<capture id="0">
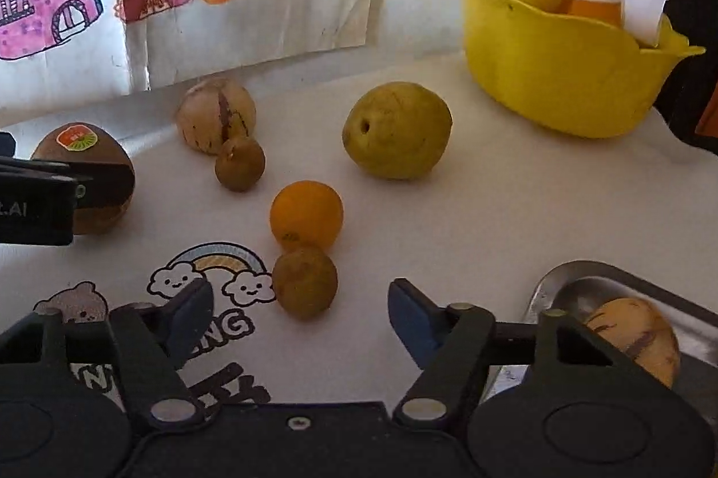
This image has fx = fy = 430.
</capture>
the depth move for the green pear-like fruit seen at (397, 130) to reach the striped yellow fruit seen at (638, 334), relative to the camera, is closer
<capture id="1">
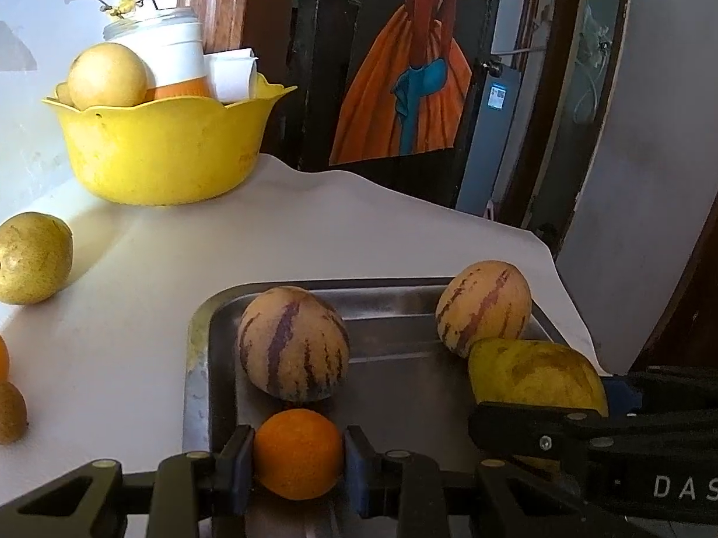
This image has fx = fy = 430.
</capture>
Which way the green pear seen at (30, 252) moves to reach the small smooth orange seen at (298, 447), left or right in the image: right.
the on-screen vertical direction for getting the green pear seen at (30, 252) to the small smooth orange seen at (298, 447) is down
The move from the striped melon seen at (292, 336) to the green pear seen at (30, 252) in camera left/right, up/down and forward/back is 14.0cm left, 4.4cm up and 2.4cm forward.
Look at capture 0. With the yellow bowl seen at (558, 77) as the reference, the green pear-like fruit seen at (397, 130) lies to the left in the picture.
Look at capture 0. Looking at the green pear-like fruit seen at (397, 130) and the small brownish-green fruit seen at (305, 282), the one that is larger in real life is the green pear-like fruit.
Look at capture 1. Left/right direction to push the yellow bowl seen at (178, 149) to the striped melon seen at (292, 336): right.
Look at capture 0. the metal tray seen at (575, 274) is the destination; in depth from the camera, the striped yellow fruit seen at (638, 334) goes farther
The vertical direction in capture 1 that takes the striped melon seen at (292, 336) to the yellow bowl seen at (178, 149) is up.
